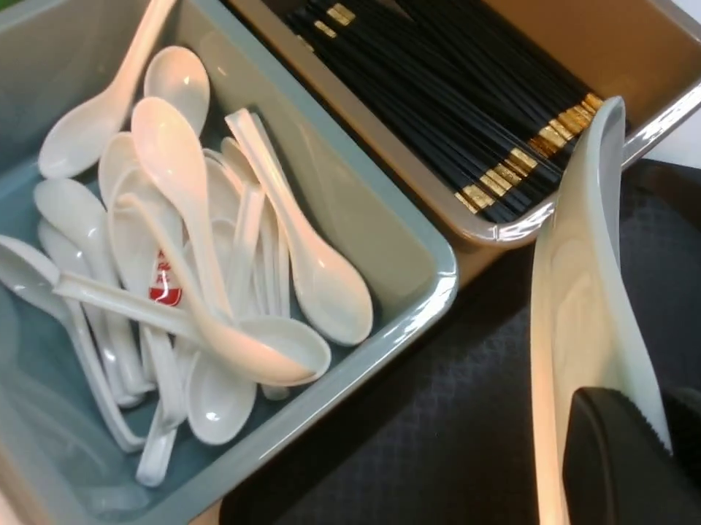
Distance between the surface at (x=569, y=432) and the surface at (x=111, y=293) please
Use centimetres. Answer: Measured point to point, the surface at (x=569, y=432) and the surface at (x=111, y=293) are 31.8cm apart.
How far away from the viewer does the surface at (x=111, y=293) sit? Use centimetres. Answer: The range from the camera to the surface at (x=111, y=293) is 38.1cm.
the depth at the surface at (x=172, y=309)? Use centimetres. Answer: In camera coordinates, the surface at (x=172, y=309) has a depth of 38.3cm.
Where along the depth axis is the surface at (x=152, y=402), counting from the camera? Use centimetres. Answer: The scene depth at the surface at (x=152, y=402) is 39.2cm.
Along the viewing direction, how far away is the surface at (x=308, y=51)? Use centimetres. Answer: Along the camera's viewing axis, the surface at (x=308, y=51) is 40.4cm out.
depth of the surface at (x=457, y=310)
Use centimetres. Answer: The estimated depth of the surface at (x=457, y=310) from the camera is 42.4cm.
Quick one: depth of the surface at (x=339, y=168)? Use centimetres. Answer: The surface at (x=339, y=168) is at a depth of 38.0cm.
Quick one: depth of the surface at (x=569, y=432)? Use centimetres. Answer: The camera's distance to the surface at (x=569, y=432) comes out to 11.4cm.
